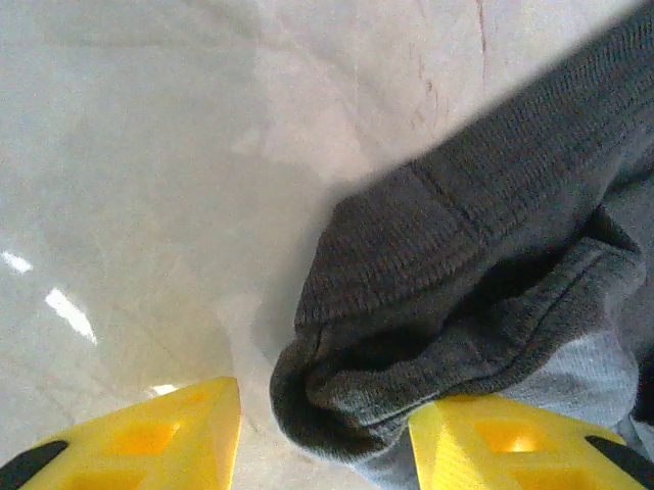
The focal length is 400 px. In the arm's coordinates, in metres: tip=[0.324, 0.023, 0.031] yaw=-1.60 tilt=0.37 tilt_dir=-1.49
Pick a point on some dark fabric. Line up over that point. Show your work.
Dark fabric: at (501, 249)
Where the gripper would land: (324, 398)
Gap right in the picture ≈ 0.042 m
Gap up in the picture ≈ 0.032 m
Picture right, in the arm's axes = (cos(yaw), sin(yaw)) = (cos(-1.60), sin(-1.60)) = (-0.029, -1.000)
Picture up, in the arm's axes = (-sin(yaw), cos(yaw)) = (1.000, -0.029)
Move = gap right · picture right + gap up · picture up = 0.042 · (-0.029, -1.000) + 0.032 · (1.000, -0.029) = (0.031, -0.043) m
New position = tip + move = (0.324, 0.023) + (0.031, -0.043) = (0.355, -0.020) m
Distance to move = √(0.031² + (-0.043)²) = 0.053 m
Lined up before the move (within 0.02 m)? 0.053 ≥ 0.02, so no
